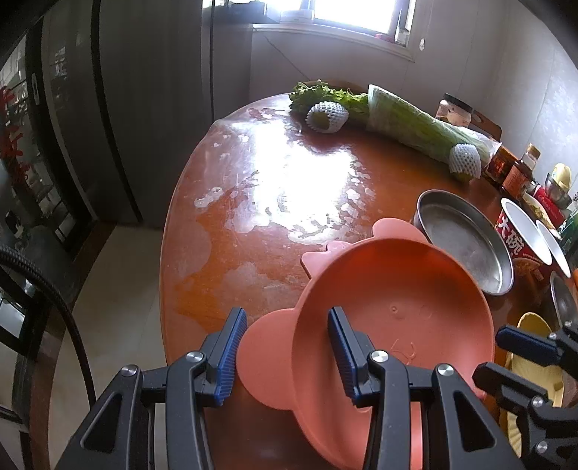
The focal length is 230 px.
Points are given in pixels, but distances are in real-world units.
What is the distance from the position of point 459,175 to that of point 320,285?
351 mm

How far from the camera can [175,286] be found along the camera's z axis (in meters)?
0.136

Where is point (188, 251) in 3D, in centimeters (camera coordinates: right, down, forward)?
(-7.4, 1.1, 15.7)

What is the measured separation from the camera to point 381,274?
0.144 m

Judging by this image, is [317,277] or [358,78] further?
[358,78]

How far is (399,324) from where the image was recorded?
0.424ft

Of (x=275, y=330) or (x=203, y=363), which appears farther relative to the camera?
(x=275, y=330)

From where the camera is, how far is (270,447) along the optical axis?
0.078 metres

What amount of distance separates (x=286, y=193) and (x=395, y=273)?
0.121 meters

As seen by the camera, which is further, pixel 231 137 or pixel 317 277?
pixel 231 137

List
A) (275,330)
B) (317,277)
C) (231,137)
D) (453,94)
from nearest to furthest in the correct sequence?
(275,330)
(317,277)
(231,137)
(453,94)

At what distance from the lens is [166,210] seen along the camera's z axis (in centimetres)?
101.2

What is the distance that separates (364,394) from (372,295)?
8.6 centimetres

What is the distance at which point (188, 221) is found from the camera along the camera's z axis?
177 mm

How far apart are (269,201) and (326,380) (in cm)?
15.3

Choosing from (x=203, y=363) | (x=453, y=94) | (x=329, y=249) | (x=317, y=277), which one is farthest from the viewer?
(x=453, y=94)

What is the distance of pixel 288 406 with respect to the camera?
2.84 inches

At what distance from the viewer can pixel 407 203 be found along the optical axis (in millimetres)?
233

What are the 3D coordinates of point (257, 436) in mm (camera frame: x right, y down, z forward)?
(-16, 102, 82)

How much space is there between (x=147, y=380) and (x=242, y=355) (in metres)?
0.043

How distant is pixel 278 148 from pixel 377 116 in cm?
19.3

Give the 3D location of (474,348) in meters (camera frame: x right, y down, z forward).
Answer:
(0.129, 0.075, 0.104)

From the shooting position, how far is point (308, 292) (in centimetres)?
11.3
